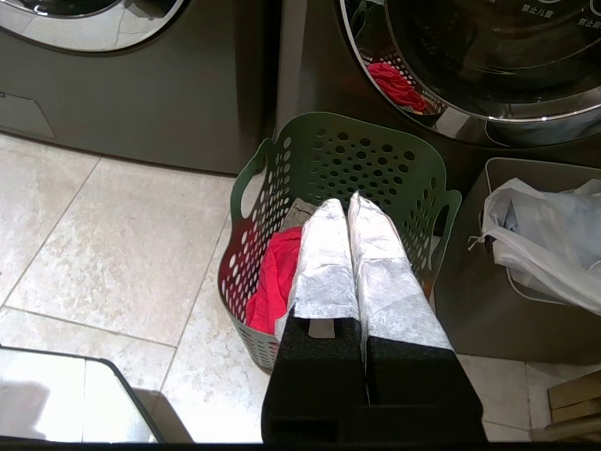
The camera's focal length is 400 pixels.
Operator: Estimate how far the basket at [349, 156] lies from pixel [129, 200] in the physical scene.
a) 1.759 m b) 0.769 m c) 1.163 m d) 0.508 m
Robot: d)
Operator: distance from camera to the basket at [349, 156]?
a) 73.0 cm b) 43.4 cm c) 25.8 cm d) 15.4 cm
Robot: a)
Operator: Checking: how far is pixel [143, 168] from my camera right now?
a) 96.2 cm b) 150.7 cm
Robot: a)
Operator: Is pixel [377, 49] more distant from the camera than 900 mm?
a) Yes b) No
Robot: b)
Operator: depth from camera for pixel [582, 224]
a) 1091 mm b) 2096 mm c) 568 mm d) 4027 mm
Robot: c)
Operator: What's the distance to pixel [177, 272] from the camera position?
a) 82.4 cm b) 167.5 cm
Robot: a)
